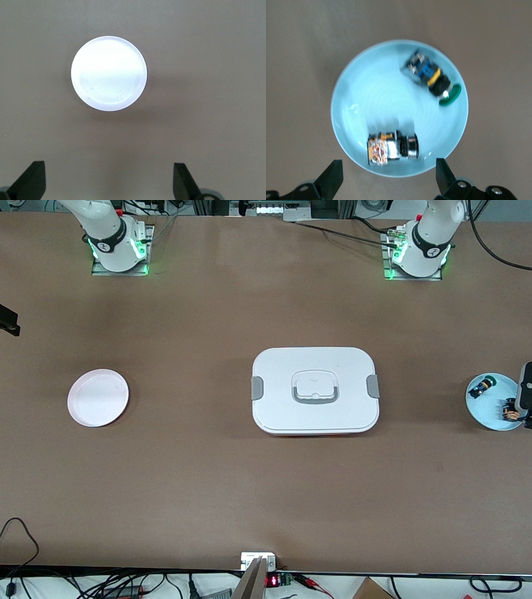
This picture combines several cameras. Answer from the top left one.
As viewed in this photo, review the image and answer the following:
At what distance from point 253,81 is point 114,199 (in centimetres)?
50.3

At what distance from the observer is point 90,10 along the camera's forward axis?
19.81 inches

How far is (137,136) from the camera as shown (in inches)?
23.50

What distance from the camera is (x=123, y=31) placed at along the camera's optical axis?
521 mm

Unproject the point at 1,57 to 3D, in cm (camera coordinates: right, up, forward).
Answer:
(-32.5, 10.3, 52.1)

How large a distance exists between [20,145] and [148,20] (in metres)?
0.471

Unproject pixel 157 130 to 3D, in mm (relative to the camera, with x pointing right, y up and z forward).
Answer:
(65, -81, 595)

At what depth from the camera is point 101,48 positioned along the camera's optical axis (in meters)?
0.521

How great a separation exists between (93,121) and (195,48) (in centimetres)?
31.8

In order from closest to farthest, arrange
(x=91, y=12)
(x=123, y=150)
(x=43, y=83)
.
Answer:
(x=91, y=12) → (x=43, y=83) → (x=123, y=150)

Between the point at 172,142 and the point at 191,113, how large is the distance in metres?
0.096

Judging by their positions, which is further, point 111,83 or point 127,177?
point 127,177

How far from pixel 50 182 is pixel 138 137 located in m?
0.282

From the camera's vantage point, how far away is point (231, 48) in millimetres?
546

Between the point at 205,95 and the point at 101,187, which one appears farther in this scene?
the point at 101,187

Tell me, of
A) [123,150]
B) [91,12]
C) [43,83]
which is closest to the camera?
[91,12]

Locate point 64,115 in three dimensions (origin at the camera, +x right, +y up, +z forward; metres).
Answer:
(-0.181, -0.040, 0.570)

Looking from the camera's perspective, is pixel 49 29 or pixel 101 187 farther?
pixel 101 187

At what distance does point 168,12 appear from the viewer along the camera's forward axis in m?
0.514

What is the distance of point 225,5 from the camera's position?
517 mm

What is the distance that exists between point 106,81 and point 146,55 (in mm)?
120

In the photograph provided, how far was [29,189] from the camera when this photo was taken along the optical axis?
126mm

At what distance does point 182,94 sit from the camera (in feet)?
1.873
